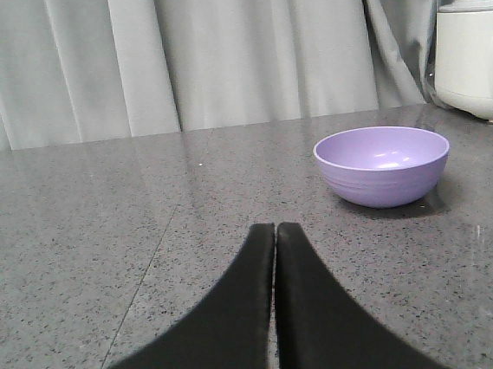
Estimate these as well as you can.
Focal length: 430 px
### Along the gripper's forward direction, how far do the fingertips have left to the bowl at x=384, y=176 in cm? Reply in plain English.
Still 26cm.

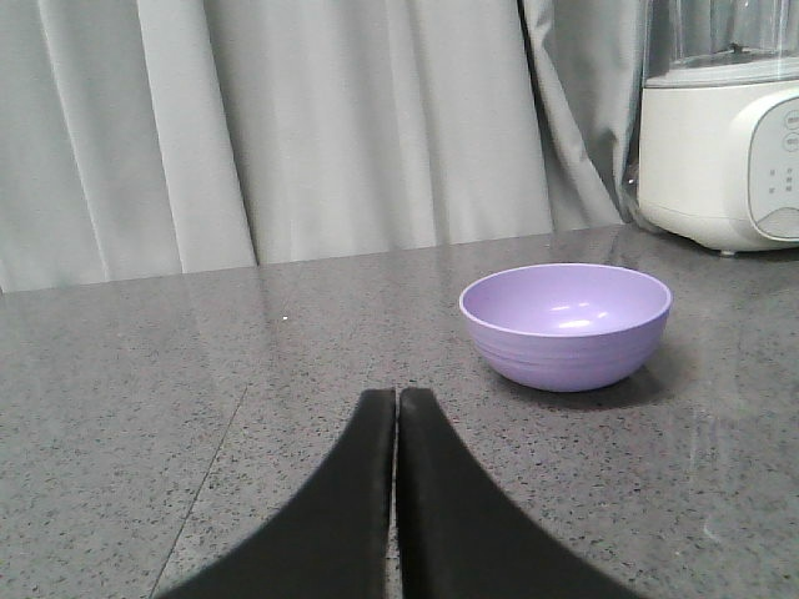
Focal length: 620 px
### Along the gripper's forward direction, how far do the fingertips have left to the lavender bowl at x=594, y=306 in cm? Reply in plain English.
Still 33cm.

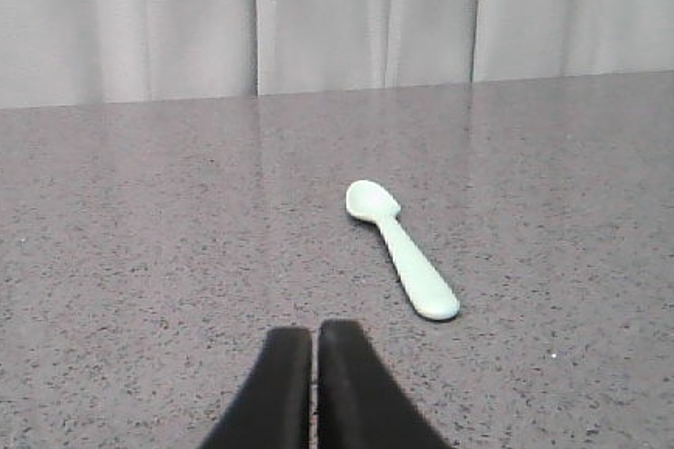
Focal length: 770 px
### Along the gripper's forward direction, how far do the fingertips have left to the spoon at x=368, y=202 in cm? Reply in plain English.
Still 34cm.

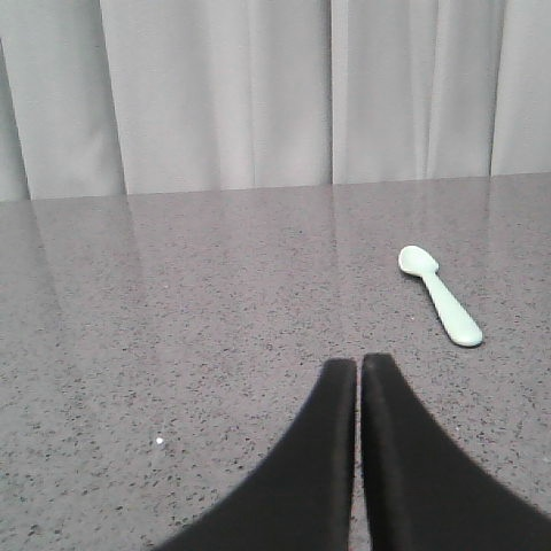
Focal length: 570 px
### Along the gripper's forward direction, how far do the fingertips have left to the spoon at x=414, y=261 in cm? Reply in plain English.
Still 35cm.

